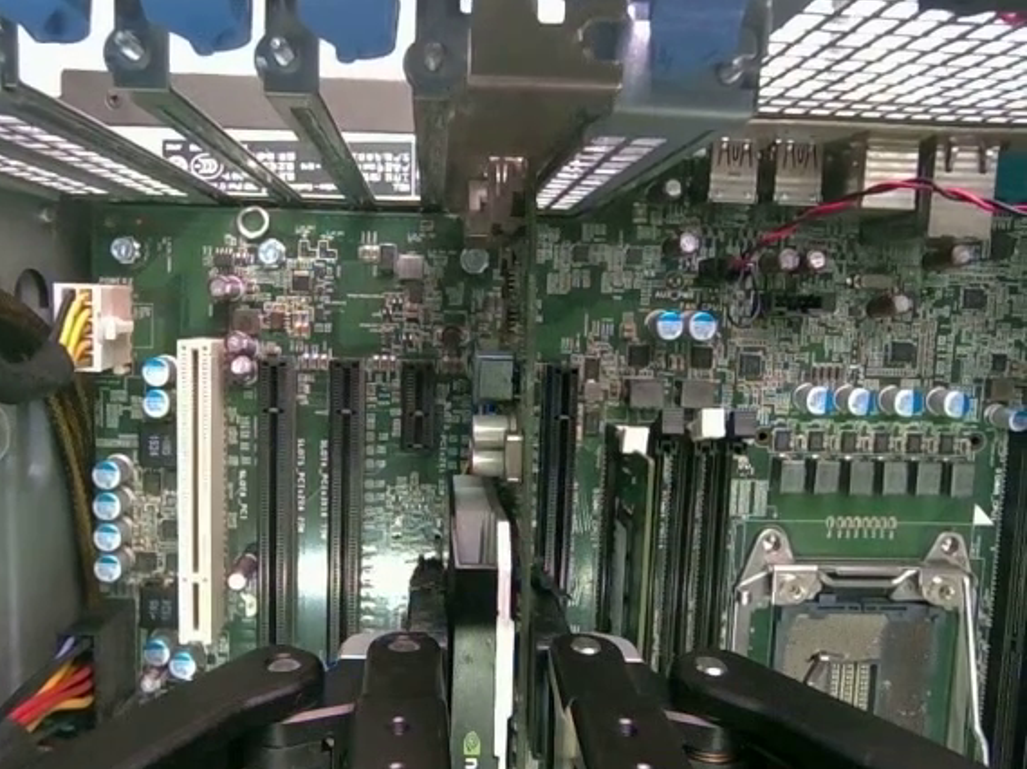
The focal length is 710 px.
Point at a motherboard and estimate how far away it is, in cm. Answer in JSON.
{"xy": [751, 461], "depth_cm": 21.3}
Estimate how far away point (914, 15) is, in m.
0.11
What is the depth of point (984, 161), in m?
0.18
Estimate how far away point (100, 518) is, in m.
0.20
